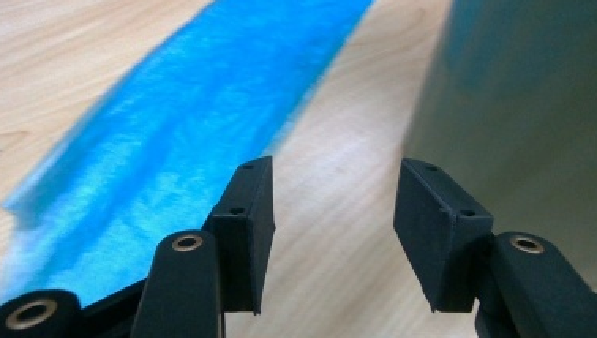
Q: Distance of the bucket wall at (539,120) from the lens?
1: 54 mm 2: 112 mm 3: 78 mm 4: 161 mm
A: 2: 112 mm
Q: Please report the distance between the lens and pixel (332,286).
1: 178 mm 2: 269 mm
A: 1: 178 mm
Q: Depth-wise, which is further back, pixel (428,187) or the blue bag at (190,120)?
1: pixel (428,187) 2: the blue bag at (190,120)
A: 2: the blue bag at (190,120)
